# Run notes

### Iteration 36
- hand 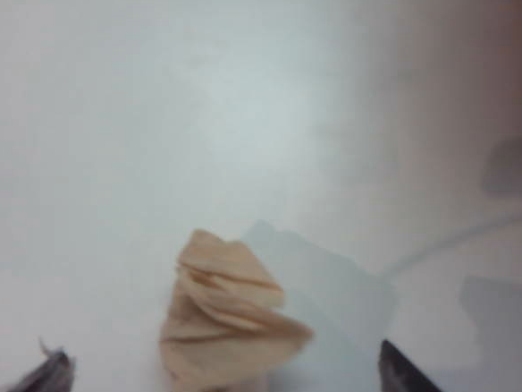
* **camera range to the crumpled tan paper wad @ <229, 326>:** 130 mm
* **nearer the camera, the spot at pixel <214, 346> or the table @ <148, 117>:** The spot at pixel <214, 346>
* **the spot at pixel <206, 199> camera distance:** 177 mm

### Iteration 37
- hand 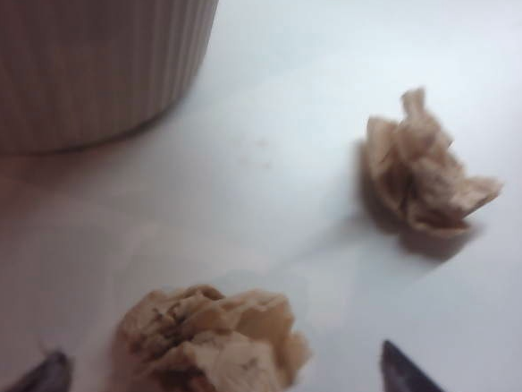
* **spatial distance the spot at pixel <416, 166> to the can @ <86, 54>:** 147 mm
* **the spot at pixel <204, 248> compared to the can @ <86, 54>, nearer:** The can @ <86, 54>
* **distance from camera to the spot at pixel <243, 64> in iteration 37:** 244 mm

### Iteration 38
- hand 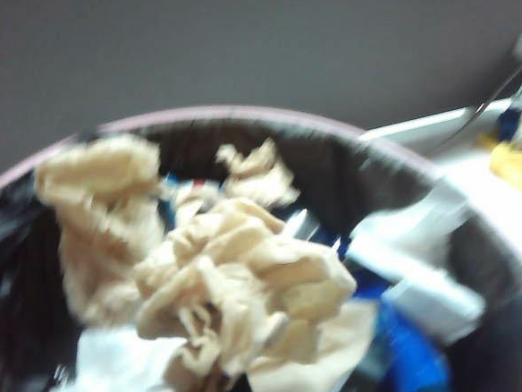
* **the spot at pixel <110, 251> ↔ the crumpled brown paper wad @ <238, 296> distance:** 96 mm

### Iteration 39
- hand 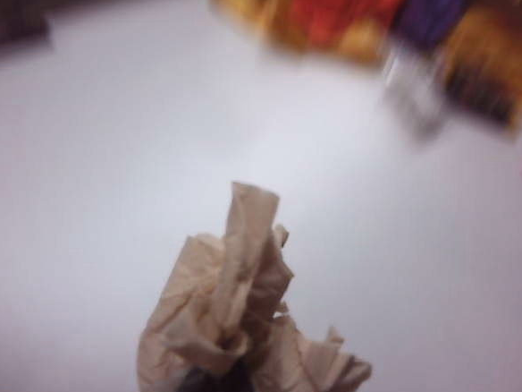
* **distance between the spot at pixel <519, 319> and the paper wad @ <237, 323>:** 391 mm
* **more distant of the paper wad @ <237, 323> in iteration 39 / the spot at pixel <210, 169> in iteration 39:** The spot at pixel <210, 169> in iteration 39
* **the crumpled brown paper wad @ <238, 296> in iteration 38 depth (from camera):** 98 mm
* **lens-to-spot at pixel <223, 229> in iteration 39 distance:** 360 mm
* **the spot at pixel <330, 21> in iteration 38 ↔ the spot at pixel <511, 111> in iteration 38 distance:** 396 mm
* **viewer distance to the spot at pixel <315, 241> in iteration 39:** 377 mm
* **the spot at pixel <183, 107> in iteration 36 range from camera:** 187 mm
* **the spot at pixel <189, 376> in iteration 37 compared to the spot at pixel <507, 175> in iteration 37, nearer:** The spot at pixel <189, 376> in iteration 37
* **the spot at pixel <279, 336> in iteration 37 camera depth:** 150 mm
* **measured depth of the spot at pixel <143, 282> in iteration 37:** 167 mm
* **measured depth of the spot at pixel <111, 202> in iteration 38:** 193 mm
